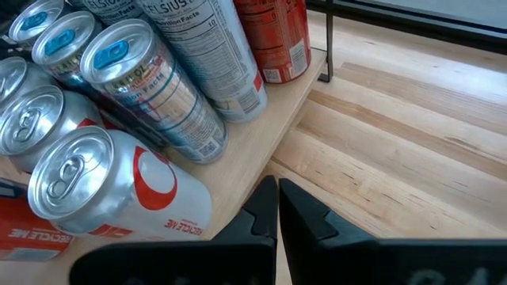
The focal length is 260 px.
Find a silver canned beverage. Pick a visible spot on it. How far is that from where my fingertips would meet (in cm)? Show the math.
Where the fingertips would meet: at (283, 186), depth ≈ 10.9 cm
Silver canned beverage: at (131, 68), depth ≈ 14.9 cm
Ahead = object depth - fingertip depth = 14.9 - 10.9 = 4.0 cm
Right of the fingertips ≈ -8.5 cm
Down from the fingertips ≈ -6.2 cm
Straight-line distance = √(ahead² + right² + down²) = √(4.0² + (-8.5)² + (-6.2)²) = 11.3 cm
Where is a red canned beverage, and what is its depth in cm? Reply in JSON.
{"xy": [273, 18], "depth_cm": 20.5}
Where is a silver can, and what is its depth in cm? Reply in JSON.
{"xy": [50, 111], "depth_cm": 16.6}
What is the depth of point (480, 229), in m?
0.22
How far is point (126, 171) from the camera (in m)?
0.14
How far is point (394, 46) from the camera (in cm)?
31.8
